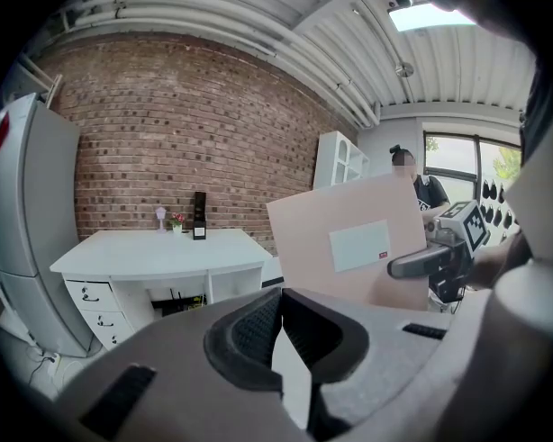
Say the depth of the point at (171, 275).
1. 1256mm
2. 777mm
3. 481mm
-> 3
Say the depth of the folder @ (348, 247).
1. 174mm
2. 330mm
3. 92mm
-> 1
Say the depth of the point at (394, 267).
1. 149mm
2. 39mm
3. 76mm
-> 1
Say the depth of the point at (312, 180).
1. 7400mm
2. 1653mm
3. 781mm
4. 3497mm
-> 2
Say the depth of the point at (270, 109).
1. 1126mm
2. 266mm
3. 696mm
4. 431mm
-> 1
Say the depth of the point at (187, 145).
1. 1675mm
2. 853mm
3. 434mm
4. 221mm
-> 2
